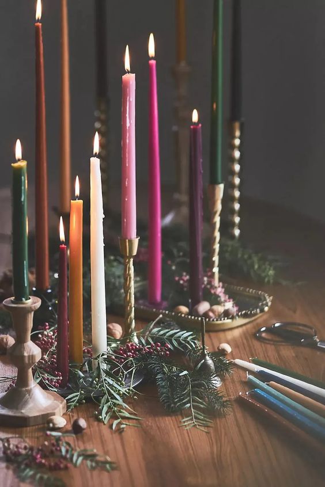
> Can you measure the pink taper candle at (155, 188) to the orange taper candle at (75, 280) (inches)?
10.7 inches.
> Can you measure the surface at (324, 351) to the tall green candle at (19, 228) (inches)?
20.6 inches.
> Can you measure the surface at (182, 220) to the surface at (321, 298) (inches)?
16.9 inches.
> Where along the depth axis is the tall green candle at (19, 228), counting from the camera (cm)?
137.0 centimeters.
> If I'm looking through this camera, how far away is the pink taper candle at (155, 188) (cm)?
167.6 centimeters.
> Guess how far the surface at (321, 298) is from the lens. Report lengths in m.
1.844 meters.
